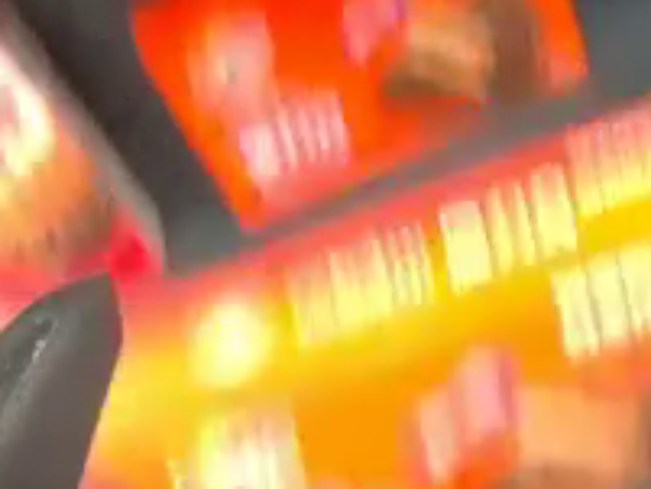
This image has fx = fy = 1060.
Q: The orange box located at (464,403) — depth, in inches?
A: 9.2 in
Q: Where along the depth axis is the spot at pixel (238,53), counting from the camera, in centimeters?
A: 43.9 cm
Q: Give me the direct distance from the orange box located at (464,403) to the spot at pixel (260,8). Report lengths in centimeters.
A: 24.3 cm
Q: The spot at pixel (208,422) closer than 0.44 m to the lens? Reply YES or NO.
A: YES
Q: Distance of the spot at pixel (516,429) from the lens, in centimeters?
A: 23.9 cm
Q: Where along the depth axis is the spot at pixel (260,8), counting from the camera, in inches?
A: 17.1 in
